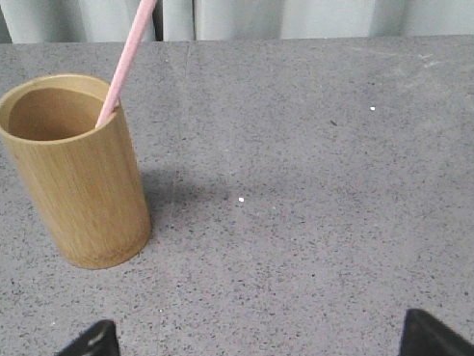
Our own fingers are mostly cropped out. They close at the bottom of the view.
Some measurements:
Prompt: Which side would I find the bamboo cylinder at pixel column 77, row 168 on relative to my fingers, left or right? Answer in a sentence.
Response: To bring the tool in line with the bamboo cylinder at pixel column 77, row 168, nudge it left.

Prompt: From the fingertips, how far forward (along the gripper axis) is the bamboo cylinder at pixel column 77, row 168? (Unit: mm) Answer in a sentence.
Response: The gripper's remaining advance to be level with the bamboo cylinder at pixel column 77, row 168 is 197mm.

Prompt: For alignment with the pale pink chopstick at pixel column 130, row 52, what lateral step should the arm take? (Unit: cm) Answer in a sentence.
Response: Taken left-right from the claw, the pale pink chopstick at pixel column 130, row 52 is located 7.8cm to the left.

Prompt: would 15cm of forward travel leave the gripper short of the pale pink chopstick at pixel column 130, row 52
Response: yes

